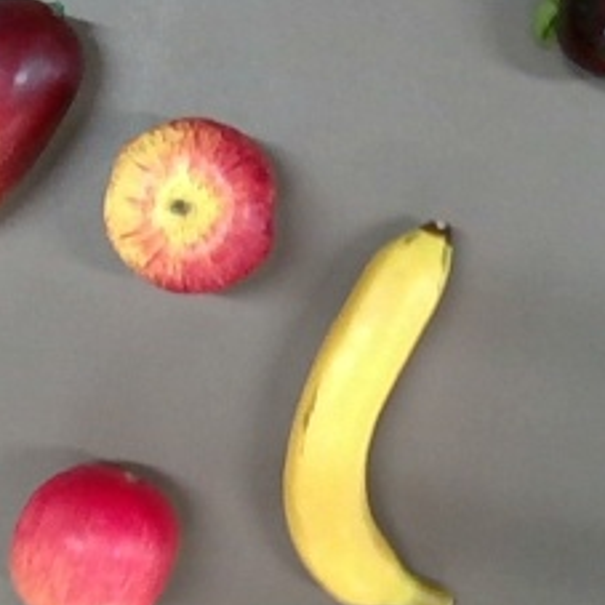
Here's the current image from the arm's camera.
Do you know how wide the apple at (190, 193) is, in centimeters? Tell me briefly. The span of the apple at (190, 193) from edge to edge is 7.0 cm.
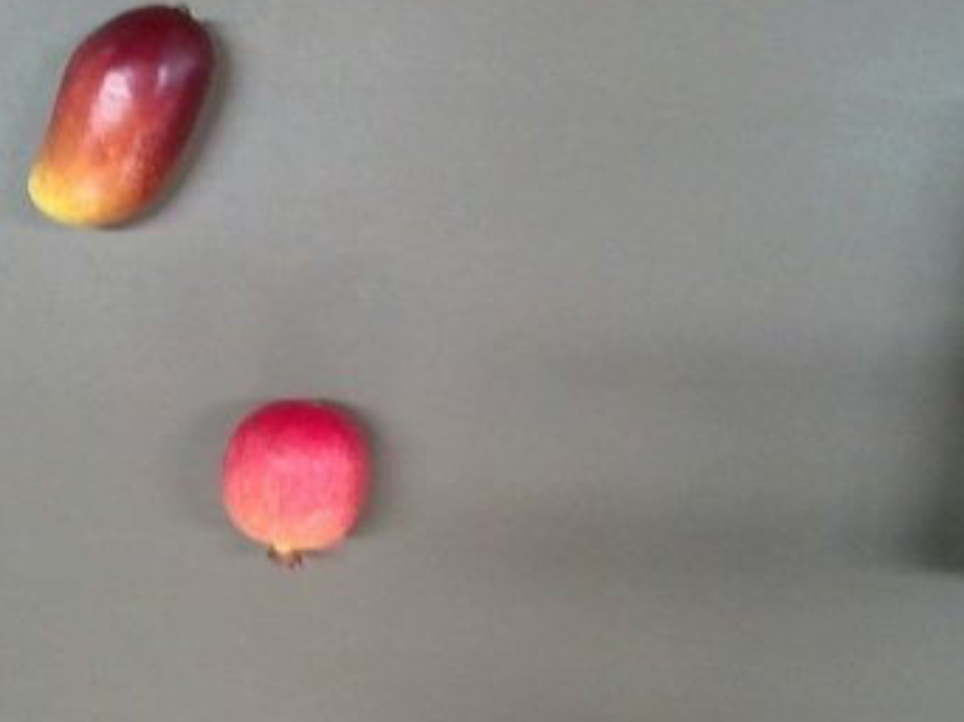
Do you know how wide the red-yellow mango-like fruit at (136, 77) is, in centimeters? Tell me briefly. The span of the red-yellow mango-like fruit at (136, 77) from edge to edge is 6.4 cm.
